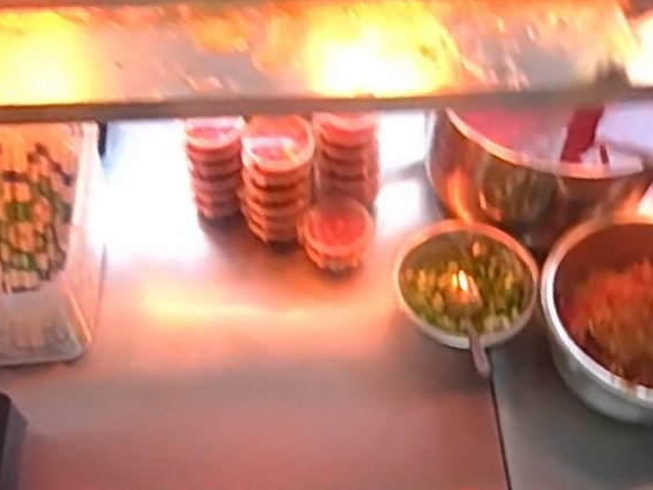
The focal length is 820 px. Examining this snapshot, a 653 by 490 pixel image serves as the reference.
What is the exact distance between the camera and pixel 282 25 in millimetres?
581

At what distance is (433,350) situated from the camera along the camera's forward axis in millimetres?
775

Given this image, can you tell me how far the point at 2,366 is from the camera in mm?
780

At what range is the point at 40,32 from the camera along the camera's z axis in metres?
0.572

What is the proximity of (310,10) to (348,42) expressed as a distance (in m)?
0.042

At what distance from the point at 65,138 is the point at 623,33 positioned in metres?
0.451

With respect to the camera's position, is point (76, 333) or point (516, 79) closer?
point (516, 79)

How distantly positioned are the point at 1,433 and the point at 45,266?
6.05 inches

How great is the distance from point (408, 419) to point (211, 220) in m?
0.290

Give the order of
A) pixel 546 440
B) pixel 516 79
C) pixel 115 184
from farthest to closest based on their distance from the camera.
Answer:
pixel 115 184 → pixel 546 440 → pixel 516 79

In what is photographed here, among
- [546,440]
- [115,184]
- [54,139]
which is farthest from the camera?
[115,184]

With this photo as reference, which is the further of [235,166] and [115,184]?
[115,184]

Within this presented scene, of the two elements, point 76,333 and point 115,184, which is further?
point 115,184

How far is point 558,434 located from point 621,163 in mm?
264

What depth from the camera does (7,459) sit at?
675 millimetres

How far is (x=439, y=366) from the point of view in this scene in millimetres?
771

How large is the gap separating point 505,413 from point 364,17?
414 millimetres

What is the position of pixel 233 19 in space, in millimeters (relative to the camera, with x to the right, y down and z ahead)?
(-65, -152, 579)

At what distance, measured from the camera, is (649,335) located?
0.759 meters

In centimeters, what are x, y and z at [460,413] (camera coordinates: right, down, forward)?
(12.5, 15.8, 75.8)

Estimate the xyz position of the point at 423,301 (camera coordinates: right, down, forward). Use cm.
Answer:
(9.0, 5.4, 76.7)

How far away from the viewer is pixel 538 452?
0.781 m

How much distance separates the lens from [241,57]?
558 mm
